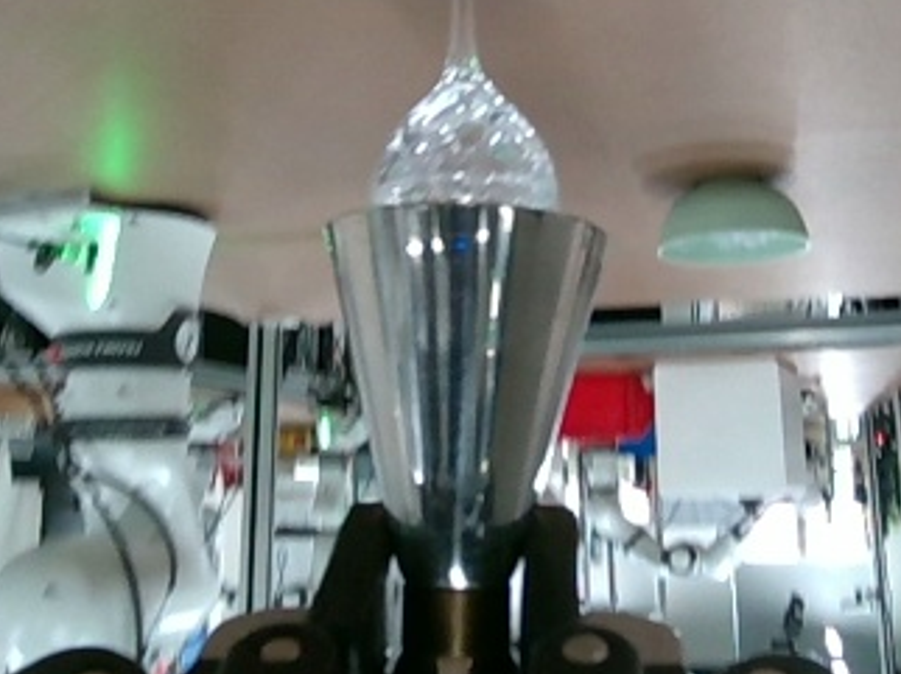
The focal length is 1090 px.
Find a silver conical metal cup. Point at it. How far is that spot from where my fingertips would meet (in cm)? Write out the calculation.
Where the fingertips would meet: pixel (458, 609), depth ≈ 16.4 cm
Silver conical metal cup: pixel (465, 297), depth ≈ 14.2 cm
Forward = object depth - fingertip depth = 14.2 - 16.4 = -2.2 cm
Right of the fingertips ≈ 0.2 cm
Down from the fingertips ≈ -4.9 cm
Total distance = √(forward² + right² + down²) = √((-2.2)² + 0.2² + (-4.9)²) = 5.4 cm
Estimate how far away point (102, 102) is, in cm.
72.0
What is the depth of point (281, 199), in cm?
98.7
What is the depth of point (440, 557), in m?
0.142
